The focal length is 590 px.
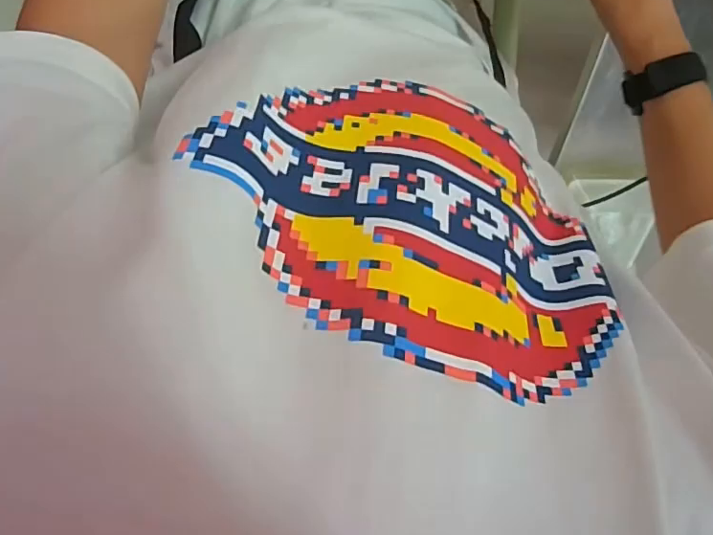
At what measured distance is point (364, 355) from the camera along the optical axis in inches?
7.72

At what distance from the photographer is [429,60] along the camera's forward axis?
337 mm

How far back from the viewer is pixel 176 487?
0.488ft

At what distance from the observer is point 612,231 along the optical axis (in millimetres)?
1172

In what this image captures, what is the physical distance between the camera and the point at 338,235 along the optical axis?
231mm

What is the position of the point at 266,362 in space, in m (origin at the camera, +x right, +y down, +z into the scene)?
(-0.028, 0.030, 0.183)

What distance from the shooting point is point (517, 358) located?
23.0cm

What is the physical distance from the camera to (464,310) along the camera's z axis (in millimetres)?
224

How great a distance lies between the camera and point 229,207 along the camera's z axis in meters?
0.217

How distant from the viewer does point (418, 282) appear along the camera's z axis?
221 millimetres
